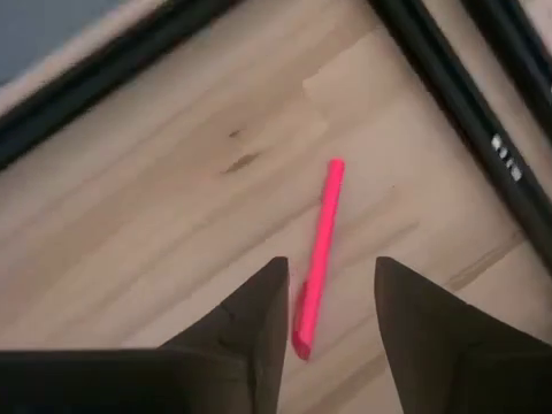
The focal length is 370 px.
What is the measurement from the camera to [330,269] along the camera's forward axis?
0.26 m

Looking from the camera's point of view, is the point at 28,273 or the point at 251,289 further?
the point at 28,273

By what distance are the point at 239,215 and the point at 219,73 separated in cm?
9.7

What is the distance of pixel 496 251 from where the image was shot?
26.3cm

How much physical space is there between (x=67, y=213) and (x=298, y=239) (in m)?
0.15

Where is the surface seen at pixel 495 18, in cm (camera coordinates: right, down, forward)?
(14.6, -12.5, 23.8)

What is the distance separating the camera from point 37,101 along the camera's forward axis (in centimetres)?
23.7

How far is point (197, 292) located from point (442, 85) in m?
0.22

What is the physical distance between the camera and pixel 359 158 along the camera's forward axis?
0.26 m

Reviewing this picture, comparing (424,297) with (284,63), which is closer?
(424,297)

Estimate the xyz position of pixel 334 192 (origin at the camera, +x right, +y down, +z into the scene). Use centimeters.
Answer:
(4.0, -1.0, 25.3)

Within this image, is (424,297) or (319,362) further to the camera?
(319,362)

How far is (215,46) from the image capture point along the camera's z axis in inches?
9.91

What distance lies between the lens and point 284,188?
257 millimetres

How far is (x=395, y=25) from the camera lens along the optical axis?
0.815 feet

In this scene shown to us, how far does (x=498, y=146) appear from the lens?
0.24 m

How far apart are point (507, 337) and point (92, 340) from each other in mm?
267

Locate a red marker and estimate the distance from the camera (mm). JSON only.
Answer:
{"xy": [320, 255], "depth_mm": 253}
